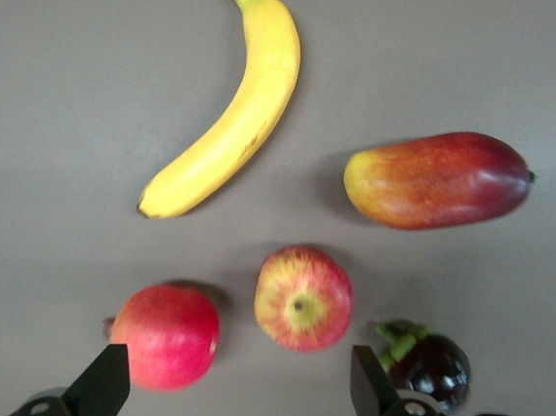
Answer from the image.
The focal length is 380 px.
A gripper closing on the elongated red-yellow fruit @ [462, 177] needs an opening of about 0.060 m.
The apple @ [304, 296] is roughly 0.065 m across.
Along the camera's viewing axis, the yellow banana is 0.265 m out.
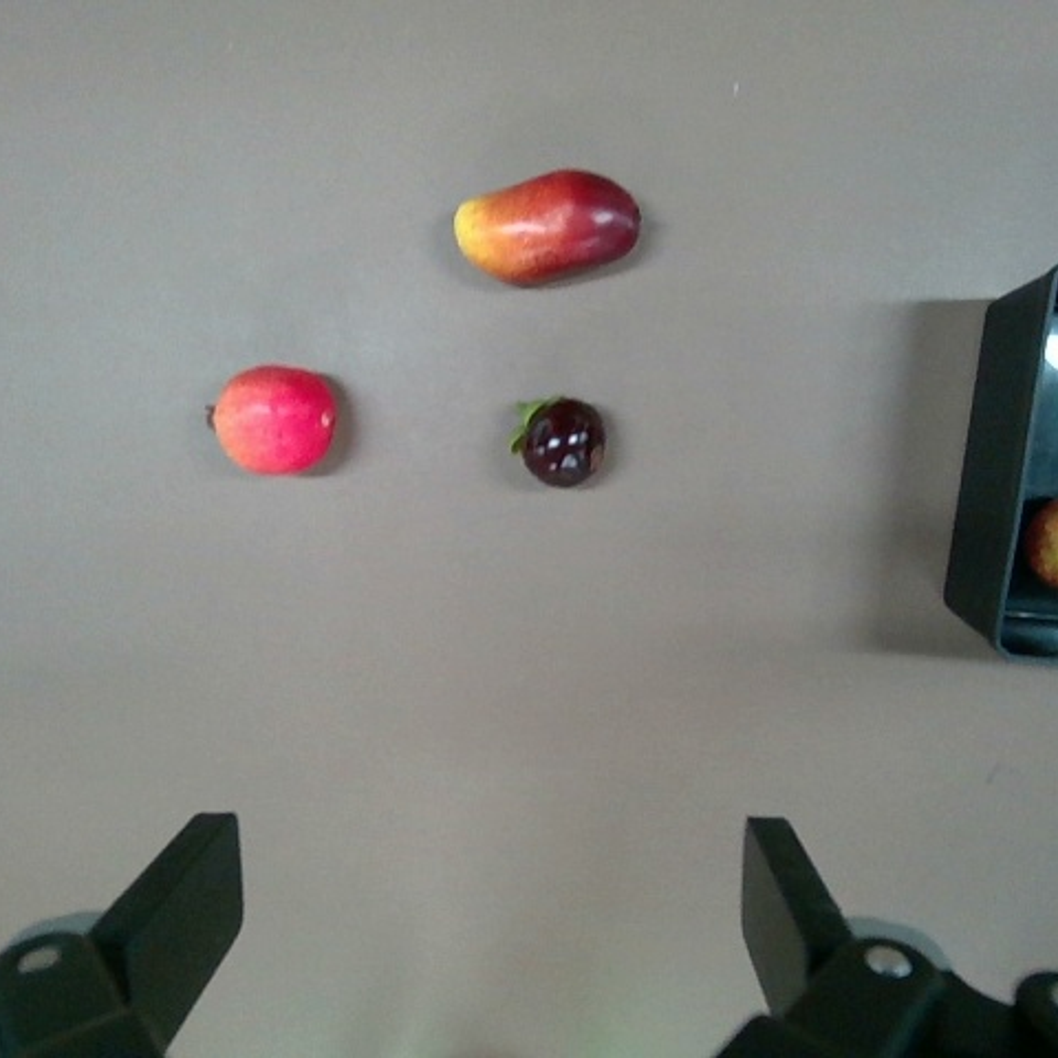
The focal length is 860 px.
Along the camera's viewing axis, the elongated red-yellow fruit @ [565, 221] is 0.540 m out.
